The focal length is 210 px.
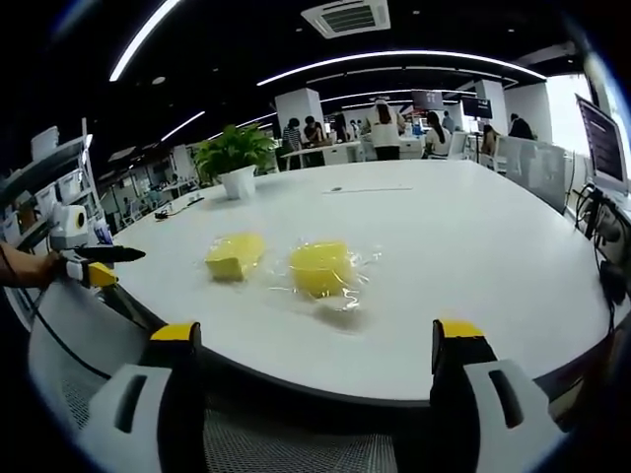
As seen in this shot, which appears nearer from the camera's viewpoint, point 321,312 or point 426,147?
point 321,312

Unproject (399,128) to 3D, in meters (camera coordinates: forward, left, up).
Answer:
(2.413, -1.120, 1.417)

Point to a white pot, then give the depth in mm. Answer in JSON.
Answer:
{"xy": [239, 183], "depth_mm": 829}

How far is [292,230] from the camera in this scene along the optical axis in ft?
1.508

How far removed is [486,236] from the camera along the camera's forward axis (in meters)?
0.279

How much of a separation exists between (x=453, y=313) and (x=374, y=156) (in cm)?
314.0

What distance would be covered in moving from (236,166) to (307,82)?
523.1 centimetres

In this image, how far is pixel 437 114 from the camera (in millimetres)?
2129

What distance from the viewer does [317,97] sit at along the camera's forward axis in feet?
17.608

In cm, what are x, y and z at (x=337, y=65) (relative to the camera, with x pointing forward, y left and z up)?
(361.5, -46.8, 384.2)

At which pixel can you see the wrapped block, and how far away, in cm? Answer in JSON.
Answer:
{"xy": [321, 267], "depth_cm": 25.0}

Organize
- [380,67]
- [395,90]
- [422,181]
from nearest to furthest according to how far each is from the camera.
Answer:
[422,181] < [380,67] < [395,90]

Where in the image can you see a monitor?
(603, 129)

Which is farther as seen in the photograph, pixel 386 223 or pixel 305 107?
pixel 305 107

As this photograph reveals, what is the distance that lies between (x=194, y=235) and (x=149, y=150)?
274.87 inches

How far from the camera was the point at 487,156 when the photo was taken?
1995 mm

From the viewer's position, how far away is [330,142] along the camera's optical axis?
12.368 feet

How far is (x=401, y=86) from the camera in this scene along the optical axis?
4864 millimetres

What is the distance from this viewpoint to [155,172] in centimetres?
497.9

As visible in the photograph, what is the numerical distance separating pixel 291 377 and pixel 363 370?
0.066 m
